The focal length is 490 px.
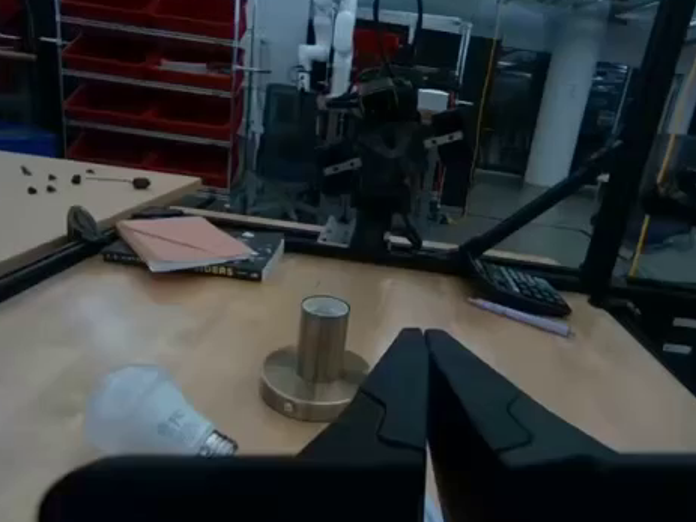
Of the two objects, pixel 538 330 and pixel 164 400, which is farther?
pixel 538 330

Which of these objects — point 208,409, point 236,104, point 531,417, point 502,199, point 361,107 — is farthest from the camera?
point 502,199

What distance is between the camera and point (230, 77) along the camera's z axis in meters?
2.81

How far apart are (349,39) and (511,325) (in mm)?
1639

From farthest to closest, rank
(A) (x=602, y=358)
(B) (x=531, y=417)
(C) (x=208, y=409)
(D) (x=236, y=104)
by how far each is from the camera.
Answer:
1. (D) (x=236, y=104)
2. (A) (x=602, y=358)
3. (C) (x=208, y=409)
4. (B) (x=531, y=417)

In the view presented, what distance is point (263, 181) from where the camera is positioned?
3.35 meters

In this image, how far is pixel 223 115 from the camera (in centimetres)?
294.2

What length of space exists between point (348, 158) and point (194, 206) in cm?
52.9

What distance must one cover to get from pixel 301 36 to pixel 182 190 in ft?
7.93

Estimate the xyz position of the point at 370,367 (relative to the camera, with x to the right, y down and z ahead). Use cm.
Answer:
(2.1, 9.5, 43.4)

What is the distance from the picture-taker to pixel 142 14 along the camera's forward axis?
2.72m

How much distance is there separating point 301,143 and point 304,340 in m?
3.01

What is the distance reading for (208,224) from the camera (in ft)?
2.44

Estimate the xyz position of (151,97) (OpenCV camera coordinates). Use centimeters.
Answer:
(-115.3, -96.3, 292.5)

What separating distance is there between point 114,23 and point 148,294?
2.75m

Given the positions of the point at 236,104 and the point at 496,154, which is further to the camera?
the point at 496,154

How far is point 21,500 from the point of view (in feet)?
0.95

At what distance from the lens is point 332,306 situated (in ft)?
1.30

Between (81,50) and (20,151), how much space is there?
0.73 m

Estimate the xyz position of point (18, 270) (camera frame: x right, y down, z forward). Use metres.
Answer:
(-0.377, 0.010, 0.577)

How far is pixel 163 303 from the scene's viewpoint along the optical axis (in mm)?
550

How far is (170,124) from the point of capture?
2875mm

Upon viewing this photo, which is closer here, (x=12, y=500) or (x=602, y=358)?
(x=12, y=500)
